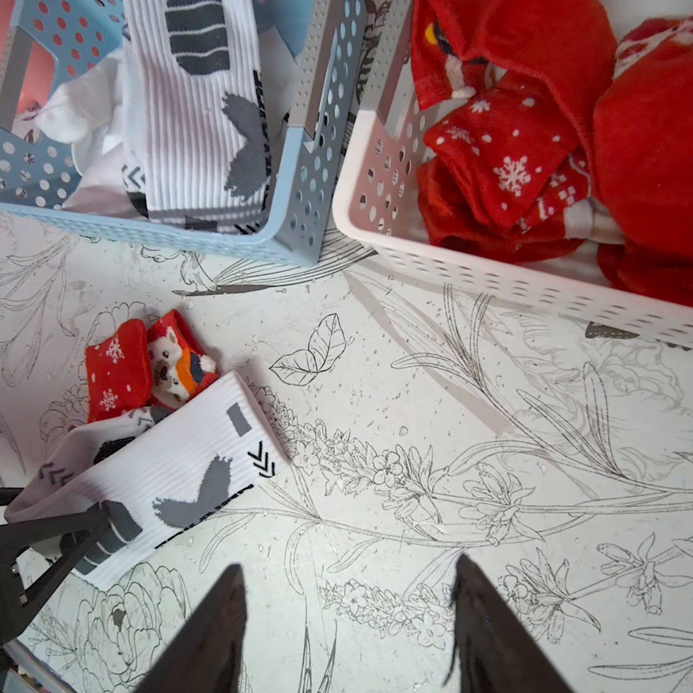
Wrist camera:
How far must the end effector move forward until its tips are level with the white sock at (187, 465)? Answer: 17.8 cm.
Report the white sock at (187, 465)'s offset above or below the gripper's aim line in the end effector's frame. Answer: It's 11.9 cm down in the gripper's frame.
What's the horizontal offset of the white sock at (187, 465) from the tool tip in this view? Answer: It comes to 12.3 cm left.
